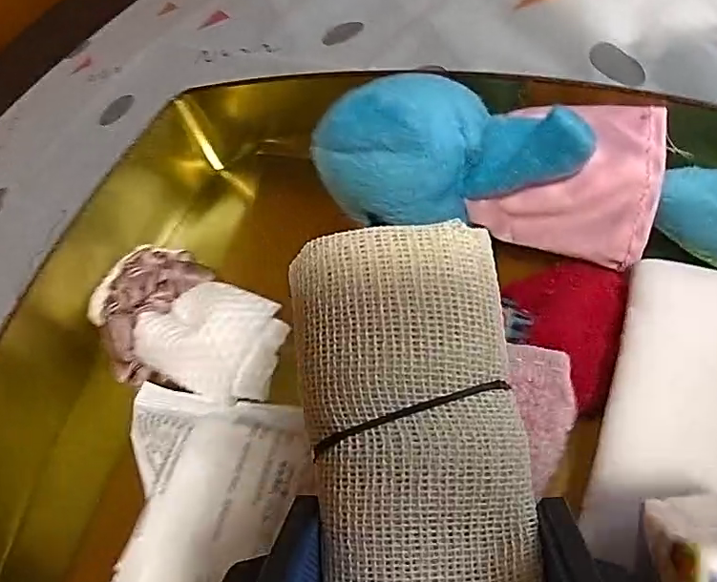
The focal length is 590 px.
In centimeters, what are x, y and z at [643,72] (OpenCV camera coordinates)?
(13.9, -11.4, 25.5)

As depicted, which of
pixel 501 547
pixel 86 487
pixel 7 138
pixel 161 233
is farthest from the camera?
pixel 7 138

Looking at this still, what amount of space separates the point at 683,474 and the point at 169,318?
174mm

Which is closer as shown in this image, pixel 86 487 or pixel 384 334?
pixel 384 334

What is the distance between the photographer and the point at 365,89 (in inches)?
6.79

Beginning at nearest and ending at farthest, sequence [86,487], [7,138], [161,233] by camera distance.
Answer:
[86,487] < [161,233] < [7,138]

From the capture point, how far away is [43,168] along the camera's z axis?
0.396 meters

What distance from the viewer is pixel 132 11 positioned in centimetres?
55.3

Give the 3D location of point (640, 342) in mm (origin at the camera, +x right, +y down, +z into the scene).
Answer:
(74, 13, 142)

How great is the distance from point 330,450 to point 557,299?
90 mm

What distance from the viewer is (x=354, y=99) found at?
173 millimetres

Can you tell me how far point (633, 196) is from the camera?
16.1 cm

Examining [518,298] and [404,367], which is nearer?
[404,367]

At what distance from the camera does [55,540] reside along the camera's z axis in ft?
0.678

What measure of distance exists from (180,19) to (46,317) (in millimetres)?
347

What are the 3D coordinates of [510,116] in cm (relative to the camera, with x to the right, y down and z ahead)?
(4.5, -5.4, 17.0)

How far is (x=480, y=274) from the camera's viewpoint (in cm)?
11.9

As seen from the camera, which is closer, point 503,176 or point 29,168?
point 503,176

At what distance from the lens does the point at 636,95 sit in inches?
7.01

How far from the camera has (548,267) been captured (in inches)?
7.12

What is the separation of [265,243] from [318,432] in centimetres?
15.9

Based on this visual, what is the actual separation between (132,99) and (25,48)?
16.03 inches
